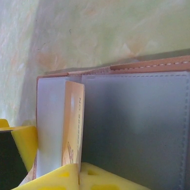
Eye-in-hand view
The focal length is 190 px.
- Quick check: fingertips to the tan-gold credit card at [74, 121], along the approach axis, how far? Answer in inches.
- 0.5 inches
